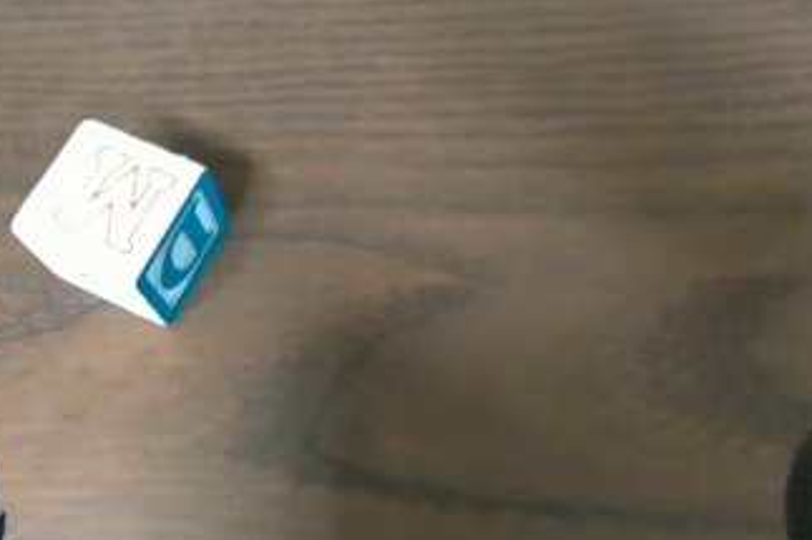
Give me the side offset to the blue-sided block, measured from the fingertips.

Left: 52 mm

